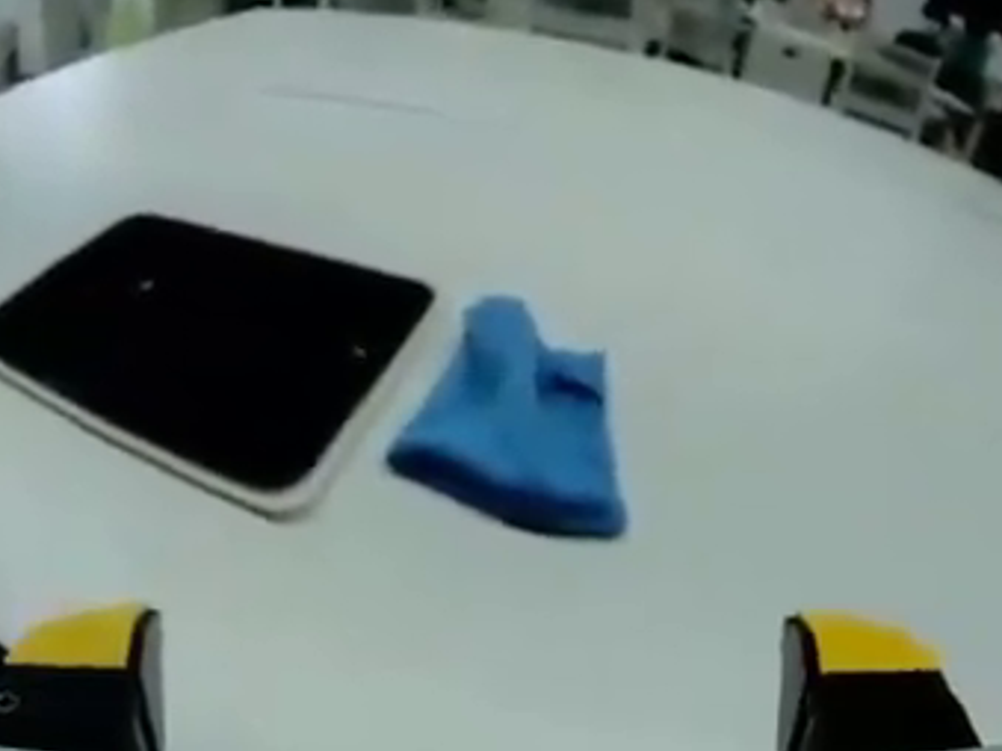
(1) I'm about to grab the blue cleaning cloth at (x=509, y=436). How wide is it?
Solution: 8 cm
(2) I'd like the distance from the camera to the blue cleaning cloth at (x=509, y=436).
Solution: 24 cm
